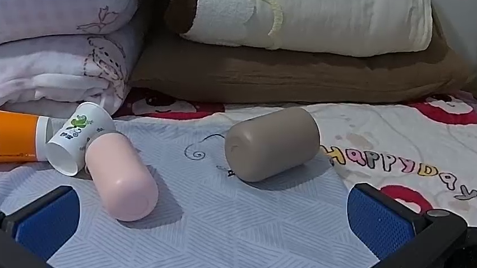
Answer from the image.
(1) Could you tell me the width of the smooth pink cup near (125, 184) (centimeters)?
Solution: ~6.0 centimetres
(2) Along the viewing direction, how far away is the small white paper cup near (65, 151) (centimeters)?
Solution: ~49.0 centimetres
